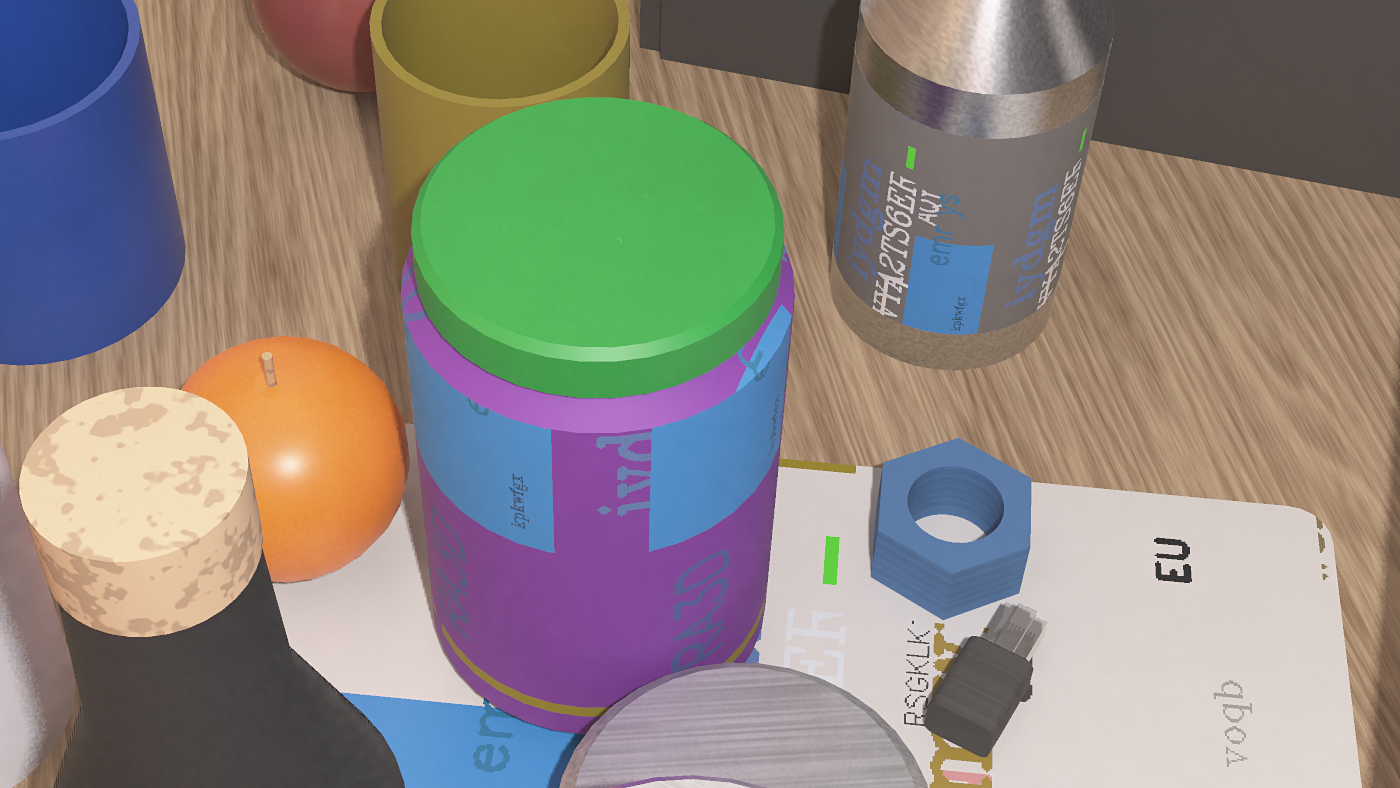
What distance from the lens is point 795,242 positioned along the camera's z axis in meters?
0.652

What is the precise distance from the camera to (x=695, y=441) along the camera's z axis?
457 mm

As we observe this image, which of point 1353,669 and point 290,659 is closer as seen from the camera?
point 290,659

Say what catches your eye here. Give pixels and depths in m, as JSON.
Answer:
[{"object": "jar", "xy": [596, 400], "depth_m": 0.446}]

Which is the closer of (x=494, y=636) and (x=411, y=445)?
(x=494, y=636)

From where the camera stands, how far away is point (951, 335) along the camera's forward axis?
61.0 centimetres

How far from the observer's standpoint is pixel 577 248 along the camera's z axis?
1.484 ft

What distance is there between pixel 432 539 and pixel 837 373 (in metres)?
0.151

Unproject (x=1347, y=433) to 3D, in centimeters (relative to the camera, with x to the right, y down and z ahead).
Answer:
(17.9, 1.1, 61.1)

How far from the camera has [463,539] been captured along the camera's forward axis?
493 mm

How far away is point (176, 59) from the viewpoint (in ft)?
2.285

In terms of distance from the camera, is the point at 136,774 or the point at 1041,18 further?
the point at 1041,18

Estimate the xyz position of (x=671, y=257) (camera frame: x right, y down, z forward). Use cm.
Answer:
(-0.6, -2.8, 45.1)

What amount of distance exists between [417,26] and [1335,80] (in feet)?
0.876

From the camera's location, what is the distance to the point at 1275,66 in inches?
25.52

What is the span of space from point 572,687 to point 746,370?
0.339 feet

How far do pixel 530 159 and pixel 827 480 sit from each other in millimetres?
161

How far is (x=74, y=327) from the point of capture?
605 mm
